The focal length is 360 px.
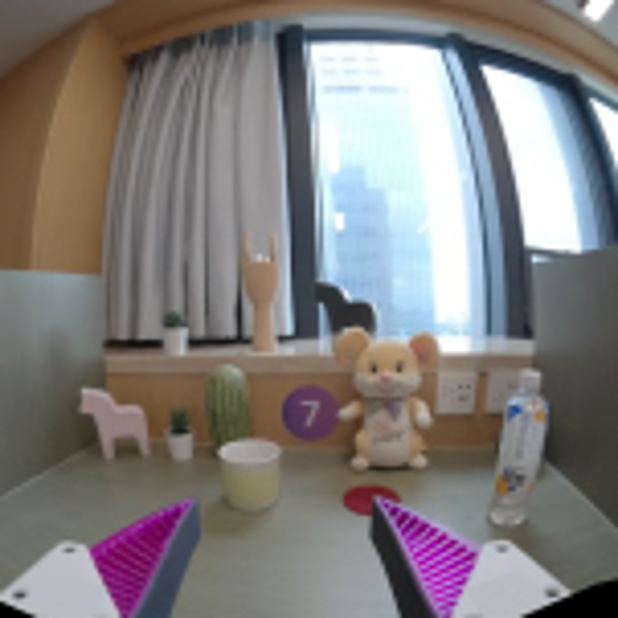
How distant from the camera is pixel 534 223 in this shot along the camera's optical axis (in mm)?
1229

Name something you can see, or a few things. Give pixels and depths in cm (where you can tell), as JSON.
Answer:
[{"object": "plush bear", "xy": [386, 399], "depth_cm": 60.8}, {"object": "desk", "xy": [280, 595], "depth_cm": 27.9}, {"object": "purple round sign", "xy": [313, 415], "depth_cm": 71.0}, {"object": "clear plastic water bottle", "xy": [517, 444]}, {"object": "white cup", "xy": [251, 476], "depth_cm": 45.3}, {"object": "white animal figurine", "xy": [116, 423], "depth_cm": 62.4}]

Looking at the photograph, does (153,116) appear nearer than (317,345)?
No

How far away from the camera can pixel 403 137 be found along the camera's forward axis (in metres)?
1.344

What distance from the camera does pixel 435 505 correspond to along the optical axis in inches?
17.97

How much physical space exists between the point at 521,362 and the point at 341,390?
0.402m

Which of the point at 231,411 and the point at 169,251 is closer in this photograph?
the point at 231,411

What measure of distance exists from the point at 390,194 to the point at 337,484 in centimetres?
113.2

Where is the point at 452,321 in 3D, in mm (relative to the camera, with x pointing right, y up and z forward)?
(570, -33, 1348)

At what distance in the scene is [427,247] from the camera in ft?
4.423

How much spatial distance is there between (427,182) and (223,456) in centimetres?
129.6

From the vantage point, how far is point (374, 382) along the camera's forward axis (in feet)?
1.964

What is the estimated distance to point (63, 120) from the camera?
82.3 centimetres

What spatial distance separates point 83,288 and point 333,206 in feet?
3.141

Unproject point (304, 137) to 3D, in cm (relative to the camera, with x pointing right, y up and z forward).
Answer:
(-0.3, 65.3, 124.1)

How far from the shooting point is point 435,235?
1.346m

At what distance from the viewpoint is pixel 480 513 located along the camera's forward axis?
415mm

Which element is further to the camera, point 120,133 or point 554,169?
point 554,169
